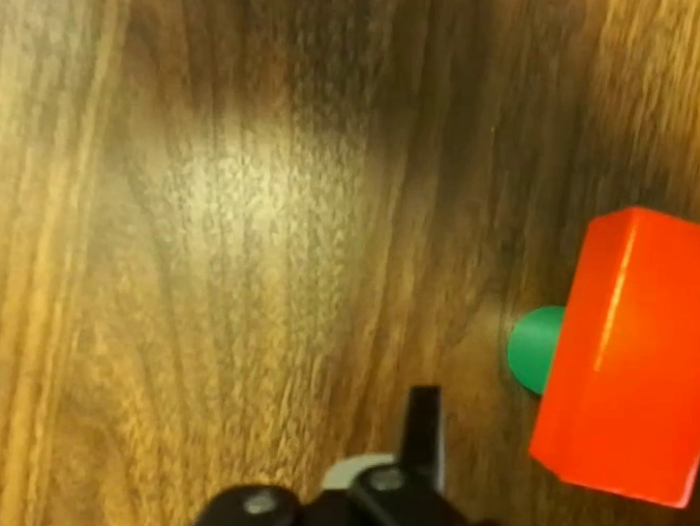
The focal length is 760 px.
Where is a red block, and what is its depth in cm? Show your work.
Pixel: (662, 267)
Edge pixels: (604, 490), (677, 218)
Size in the image = sqrt((677 - 604)**2 + (490 - 218)**2) = 282 px
Actual size ~ 6.0 cm
Distance = focal length * actual size / size in the image = 760 * 6.0 / 282 = 16.2 cm
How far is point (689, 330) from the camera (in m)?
0.16
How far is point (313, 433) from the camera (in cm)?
23.7
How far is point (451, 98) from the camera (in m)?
0.24
